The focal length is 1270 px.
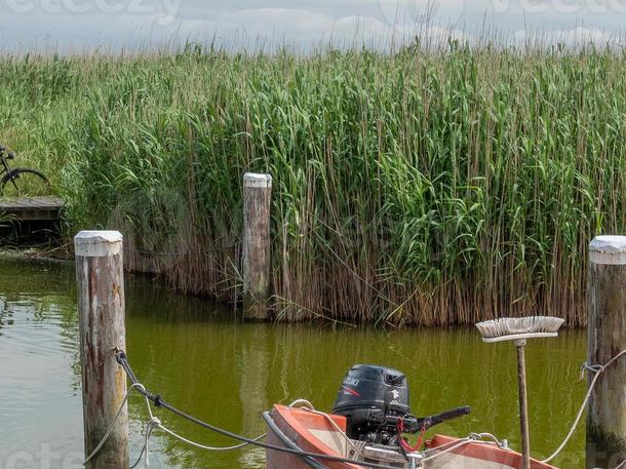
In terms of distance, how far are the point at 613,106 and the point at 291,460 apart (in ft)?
22.8

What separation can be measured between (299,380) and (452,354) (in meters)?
1.55

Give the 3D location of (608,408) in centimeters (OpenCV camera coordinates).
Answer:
(165, 98, 699)

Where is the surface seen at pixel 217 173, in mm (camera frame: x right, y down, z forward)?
(-1002, -635, 13467)

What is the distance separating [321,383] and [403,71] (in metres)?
3.91

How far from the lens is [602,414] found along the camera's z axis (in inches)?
276

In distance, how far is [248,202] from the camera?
12.4m

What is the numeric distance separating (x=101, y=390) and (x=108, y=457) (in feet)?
1.55

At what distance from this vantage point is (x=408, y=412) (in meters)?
6.58

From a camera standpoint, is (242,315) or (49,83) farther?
(49,83)

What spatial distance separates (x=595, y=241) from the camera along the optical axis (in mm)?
7126

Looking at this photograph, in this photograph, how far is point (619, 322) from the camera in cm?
697

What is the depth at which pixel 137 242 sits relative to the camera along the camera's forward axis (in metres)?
15.0

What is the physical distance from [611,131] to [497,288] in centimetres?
184

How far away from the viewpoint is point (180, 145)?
14009 mm

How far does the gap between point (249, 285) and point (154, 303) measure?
5.41 ft

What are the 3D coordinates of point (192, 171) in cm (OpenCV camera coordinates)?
(-129, -67, 1378)

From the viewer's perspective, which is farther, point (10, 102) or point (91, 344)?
point (10, 102)

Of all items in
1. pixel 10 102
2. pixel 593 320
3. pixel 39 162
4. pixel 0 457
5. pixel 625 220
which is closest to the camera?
pixel 593 320

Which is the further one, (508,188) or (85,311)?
(508,188)

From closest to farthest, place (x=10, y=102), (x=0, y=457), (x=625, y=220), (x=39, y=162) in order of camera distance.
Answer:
(x=0, y=457)
(x=625, y=220)
(x=39, y=162)
(x=10, y=102)

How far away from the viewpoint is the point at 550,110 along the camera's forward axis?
12333 millimetres

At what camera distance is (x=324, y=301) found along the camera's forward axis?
41.5ft
